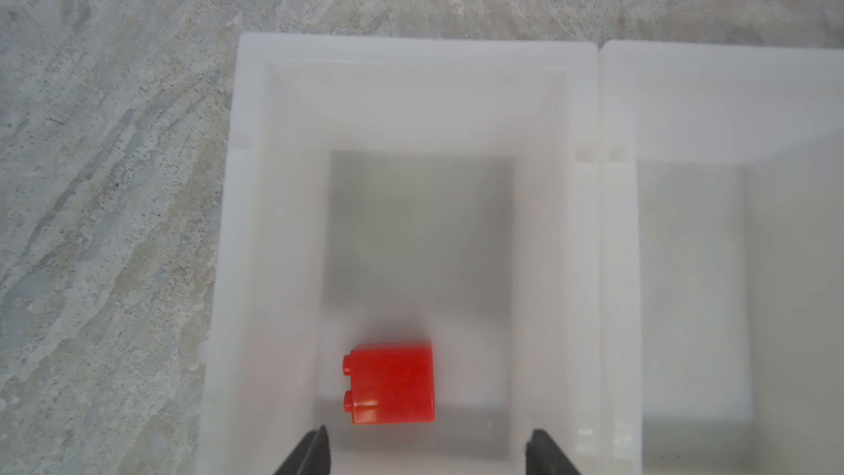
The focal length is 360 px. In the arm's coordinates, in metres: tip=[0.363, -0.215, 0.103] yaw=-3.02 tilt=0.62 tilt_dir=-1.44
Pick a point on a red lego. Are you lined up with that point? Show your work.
Red lego: pixel (390, 382)
Going straight down, the gripper lands at: (430, 382)
Offset right in the picture ≈ -0.018 m
Offset up in the picture ≈ 0.000 m
Picture right, in the arm's axes = (cos(yaw), sin(yaw)) = (cos(-3.02), sin(-3.02)) = (-0.993, -0.121)
Picture up, in the arm's axes = (-sin(yaw), cos(yaw)) = (0.121, -0.993)
Move = offset right × picture right + offset up × picture up = -0.018 × (-0.993, -0.121) + 0.000 × (0.121, -0.993) = (0.018, 0.002) m
Goal = tip + move = (0.363, -0.215) + (0.018, 0.002) = (0.381, -0.213) m
Distance to move = √(0.018² + 0.002²) = 0.018 m
Lined up (within 0.02 m)? 0.018 < 0.02, so yes
